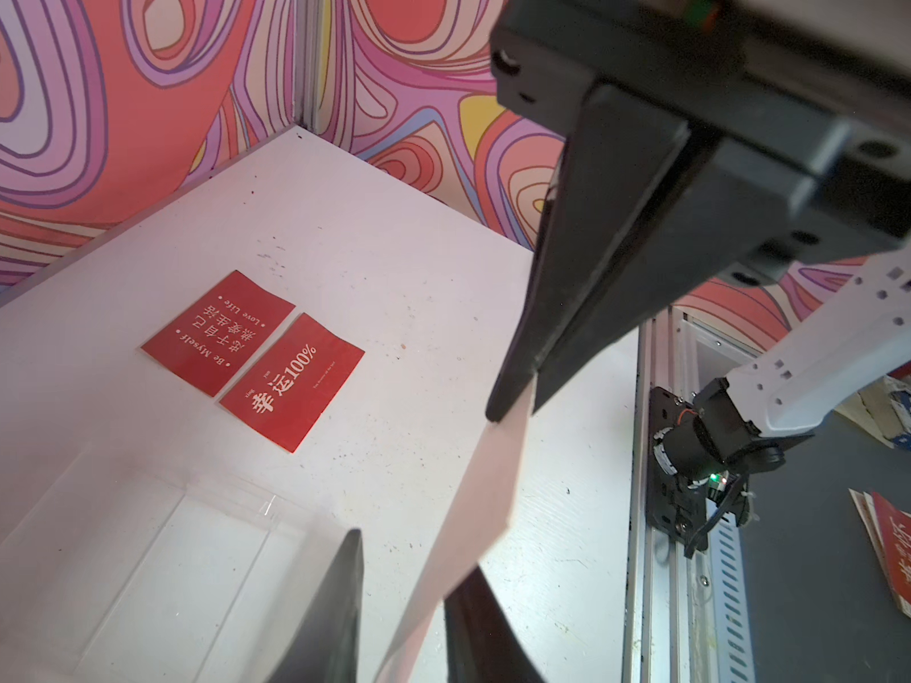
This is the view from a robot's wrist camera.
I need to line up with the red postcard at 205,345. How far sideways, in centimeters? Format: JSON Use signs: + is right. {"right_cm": -22.4}
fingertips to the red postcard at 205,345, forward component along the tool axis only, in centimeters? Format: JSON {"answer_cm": 32.0}
